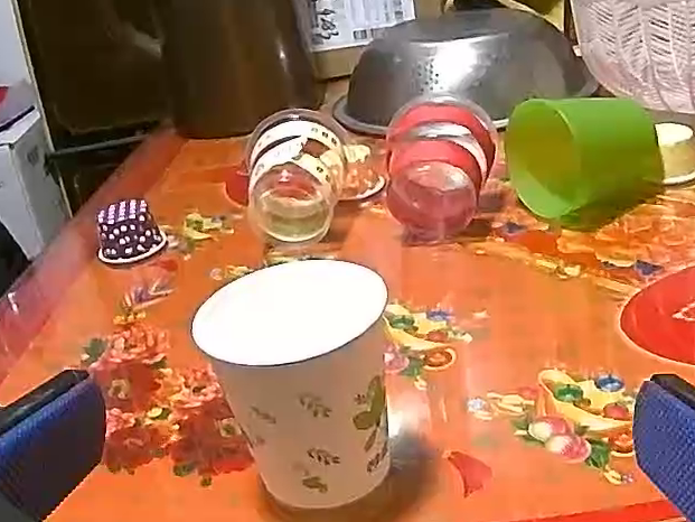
the paper cup at (291, 341) width estimate - 5.5 centimeters.
the paper cup at (291, 341) max extent - 9.3 centimeters.
